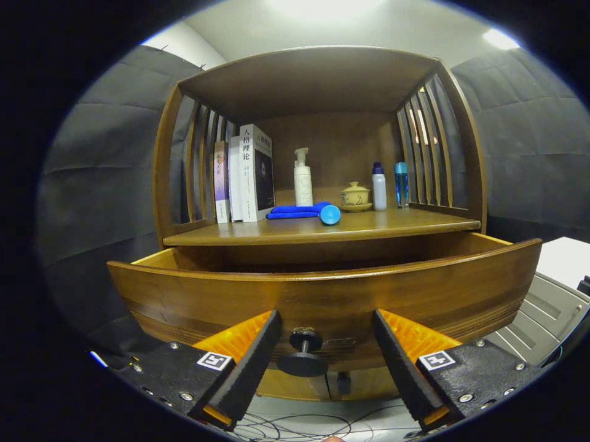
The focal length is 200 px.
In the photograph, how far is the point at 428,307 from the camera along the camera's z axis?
12.4 centimetres

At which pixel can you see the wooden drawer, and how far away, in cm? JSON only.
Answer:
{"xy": [321, 294], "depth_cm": 13.4}

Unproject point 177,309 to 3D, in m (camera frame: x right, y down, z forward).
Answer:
(-0.124, 0.099, 0.160)

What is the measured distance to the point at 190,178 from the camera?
393 millimetres

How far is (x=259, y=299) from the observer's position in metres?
0.14

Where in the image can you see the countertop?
(321,229)

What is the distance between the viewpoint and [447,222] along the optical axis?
22.9 centimetres

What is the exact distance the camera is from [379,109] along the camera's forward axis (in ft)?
1.60

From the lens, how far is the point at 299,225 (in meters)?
0.34

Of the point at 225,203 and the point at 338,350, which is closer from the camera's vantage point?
the point at 338,350

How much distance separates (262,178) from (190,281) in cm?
39.9

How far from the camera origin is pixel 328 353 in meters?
0.14

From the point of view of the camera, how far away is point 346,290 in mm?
131

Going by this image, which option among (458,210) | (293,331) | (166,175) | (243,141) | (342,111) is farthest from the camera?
(342,111)

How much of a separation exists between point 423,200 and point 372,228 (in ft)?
0.92

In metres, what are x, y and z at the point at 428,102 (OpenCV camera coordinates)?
(0.290, -0.328, 0.309)

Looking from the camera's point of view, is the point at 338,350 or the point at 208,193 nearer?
the point at 338,350

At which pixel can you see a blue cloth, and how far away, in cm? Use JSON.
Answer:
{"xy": [295, 209], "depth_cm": 46.4}

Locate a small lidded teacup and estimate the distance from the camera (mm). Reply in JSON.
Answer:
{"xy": [355, 196], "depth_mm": 463}

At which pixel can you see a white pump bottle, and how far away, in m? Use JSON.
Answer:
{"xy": [303, 180], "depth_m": 0.493}

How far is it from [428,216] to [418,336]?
29.0cm

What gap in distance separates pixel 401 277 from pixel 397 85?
0.49 m
